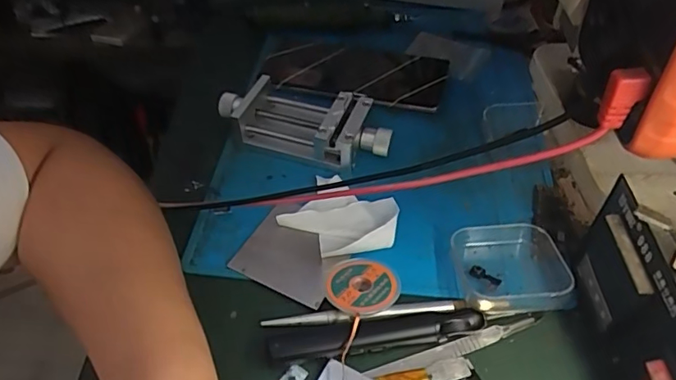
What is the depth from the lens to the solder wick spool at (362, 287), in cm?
30.8
